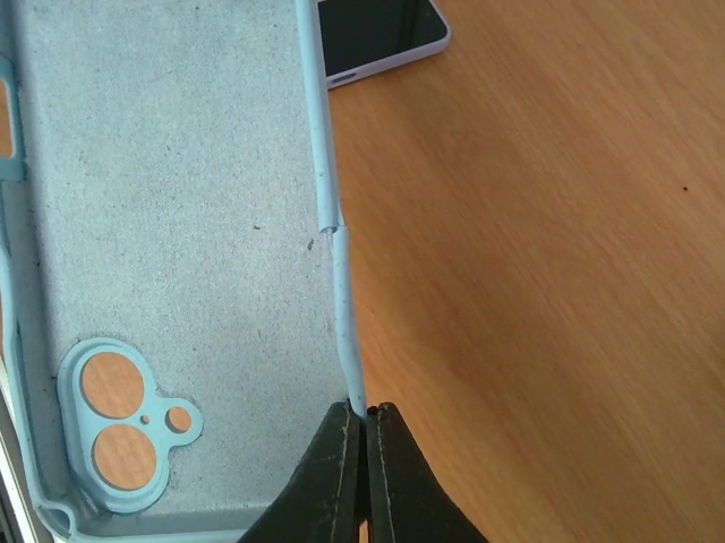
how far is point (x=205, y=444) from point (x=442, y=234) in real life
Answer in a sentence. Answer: distance from point (x=442, y=234) to point (x=205, y=444) is roughly 23.5 cm
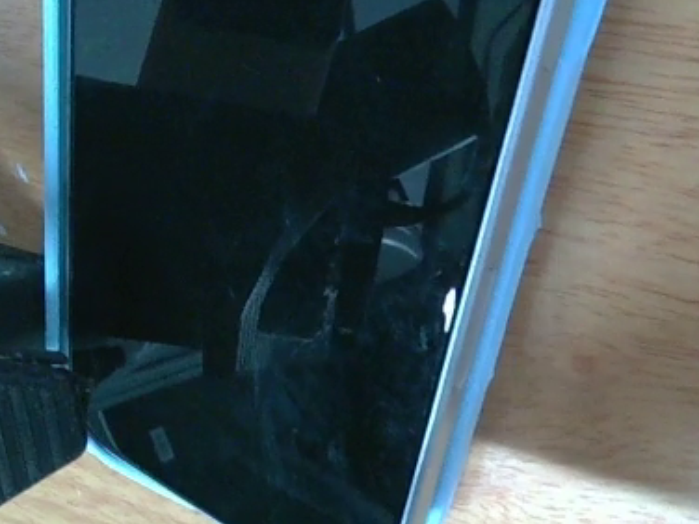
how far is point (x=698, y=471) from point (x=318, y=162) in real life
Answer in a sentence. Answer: distance from point (x=318, y=162) to point (x=698, y=471) is roughly 7.0 cm
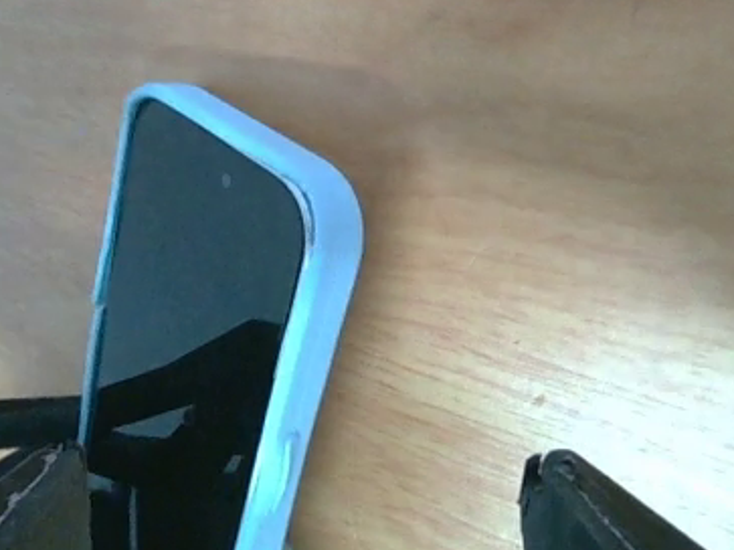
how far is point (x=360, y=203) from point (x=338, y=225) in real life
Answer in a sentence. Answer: distance from point (x=338, y=225) to point (x=360, y=203) is roughly 2.7 cm
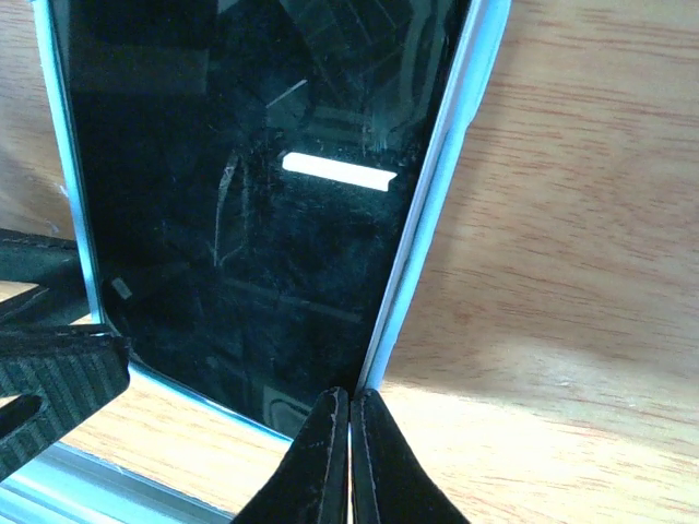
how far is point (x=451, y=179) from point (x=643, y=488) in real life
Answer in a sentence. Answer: distance from point (x=643, y=488) to point (x=451, y=179) is roughly 8.4 cm
